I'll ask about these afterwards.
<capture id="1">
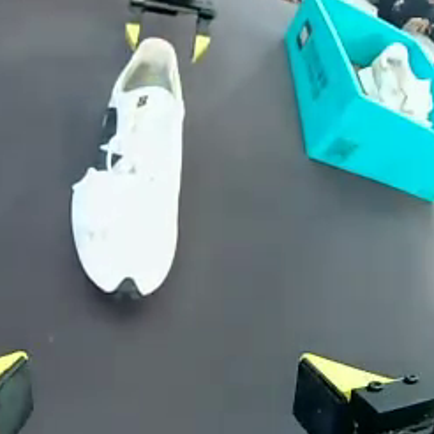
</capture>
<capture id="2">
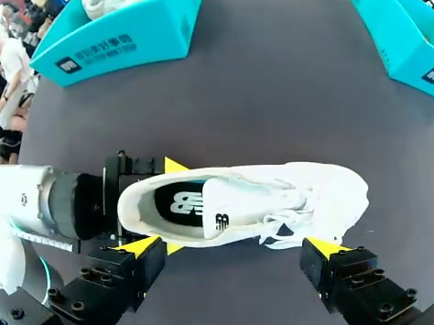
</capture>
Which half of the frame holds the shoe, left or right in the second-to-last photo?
Left.
